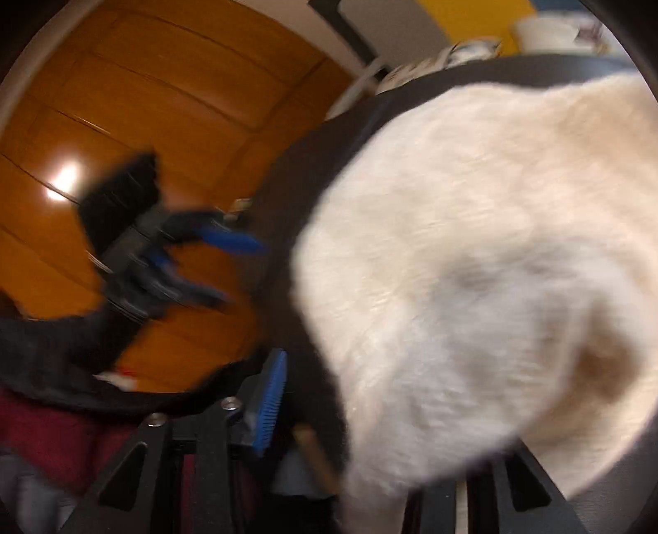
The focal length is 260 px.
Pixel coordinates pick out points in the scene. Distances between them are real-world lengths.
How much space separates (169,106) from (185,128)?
194 millimetres

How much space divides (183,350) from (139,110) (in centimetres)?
142.5

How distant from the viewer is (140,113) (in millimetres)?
907

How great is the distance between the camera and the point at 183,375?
4.229 feet

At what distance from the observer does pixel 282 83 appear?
121.4 centimetres

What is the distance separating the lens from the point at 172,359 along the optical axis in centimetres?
124.4

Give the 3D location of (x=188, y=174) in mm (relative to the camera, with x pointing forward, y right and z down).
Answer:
(1127, -726, -498)

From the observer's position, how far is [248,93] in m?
1.149

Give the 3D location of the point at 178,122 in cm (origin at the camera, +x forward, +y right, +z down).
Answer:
(102.4, -79.4, -79.3)

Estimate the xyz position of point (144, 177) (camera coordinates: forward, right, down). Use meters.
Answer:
(0.171, -0.160, -0.083)

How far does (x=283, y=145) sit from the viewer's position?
1.322 metres

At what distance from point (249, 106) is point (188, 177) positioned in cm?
52.1

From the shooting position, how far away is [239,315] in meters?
1.398

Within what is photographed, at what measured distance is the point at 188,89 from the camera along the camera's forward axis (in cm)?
99.0

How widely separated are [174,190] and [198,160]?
20.0 cm

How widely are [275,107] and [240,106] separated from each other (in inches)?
7.84

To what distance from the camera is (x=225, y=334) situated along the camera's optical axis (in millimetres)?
1379

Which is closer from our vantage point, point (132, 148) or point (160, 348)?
point (132, 148)

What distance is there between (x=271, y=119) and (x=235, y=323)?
1.206 meters
